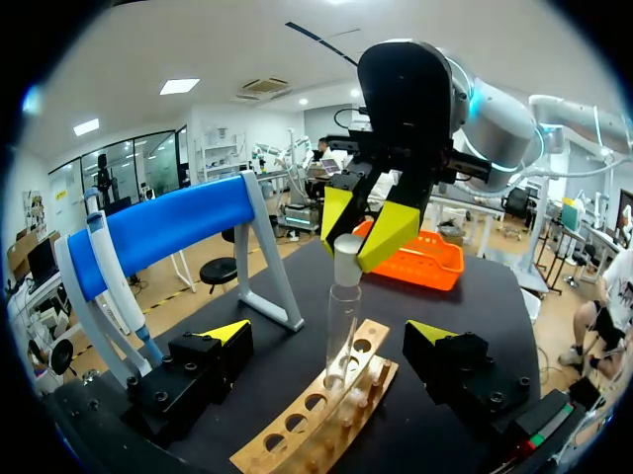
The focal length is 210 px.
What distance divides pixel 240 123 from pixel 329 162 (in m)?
3.228

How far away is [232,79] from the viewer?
2454mm

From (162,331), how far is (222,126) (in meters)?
4.465

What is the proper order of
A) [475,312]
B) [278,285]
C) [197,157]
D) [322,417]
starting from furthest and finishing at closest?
[197,157], [475,312], [278,285], [322,417]

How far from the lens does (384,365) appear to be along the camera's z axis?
21.7 centimetres

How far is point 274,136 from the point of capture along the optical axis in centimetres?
512.0

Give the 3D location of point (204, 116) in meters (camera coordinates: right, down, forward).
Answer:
(-2.690, -2.894, 3.380)

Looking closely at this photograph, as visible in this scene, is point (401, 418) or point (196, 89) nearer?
point (401, 418)

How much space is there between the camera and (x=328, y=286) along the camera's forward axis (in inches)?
18.80

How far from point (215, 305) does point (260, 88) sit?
4.479m

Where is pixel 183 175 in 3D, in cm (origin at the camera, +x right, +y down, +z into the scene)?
(-384.0, -193.2, 445.9)

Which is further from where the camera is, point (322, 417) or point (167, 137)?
point (167, 137)

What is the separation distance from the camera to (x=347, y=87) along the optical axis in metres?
3.373

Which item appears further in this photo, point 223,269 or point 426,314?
point 223,269

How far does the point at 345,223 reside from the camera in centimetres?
13.5

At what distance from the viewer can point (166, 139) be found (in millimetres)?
3768

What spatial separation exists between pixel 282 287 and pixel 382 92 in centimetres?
29.9

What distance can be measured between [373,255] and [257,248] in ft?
8.077

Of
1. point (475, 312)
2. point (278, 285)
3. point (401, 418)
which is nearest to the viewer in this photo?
point (401, 418)

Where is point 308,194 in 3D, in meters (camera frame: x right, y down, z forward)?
(-0.297, -0.869, 3.371)

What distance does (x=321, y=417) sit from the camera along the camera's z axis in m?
0.149

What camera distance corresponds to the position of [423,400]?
0.215 meters

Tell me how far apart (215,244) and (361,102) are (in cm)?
490.9
